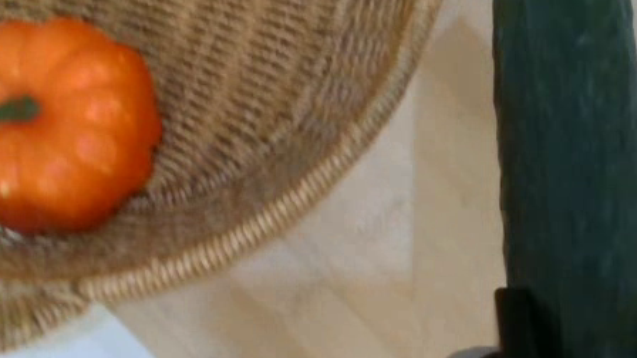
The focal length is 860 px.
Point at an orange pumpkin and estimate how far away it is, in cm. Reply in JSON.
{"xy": [64, 124], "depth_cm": 31.2}
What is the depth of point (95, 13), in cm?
37.5
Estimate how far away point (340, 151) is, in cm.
29.2
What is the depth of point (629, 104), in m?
0.181
